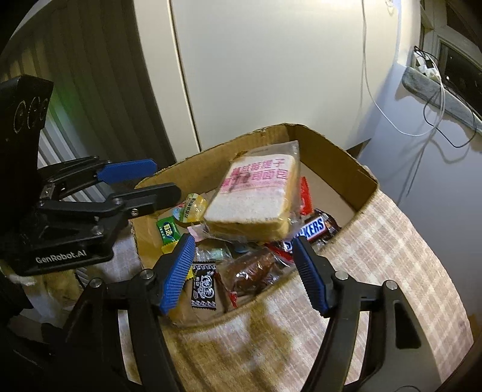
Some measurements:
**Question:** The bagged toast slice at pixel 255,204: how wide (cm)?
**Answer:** I'd estimate 8.5 cm.

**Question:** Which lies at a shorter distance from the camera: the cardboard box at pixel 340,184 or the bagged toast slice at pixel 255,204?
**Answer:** The closer one is the bagged toast slice.

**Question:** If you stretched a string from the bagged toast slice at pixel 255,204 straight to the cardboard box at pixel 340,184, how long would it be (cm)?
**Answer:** roughly 14.6 cm

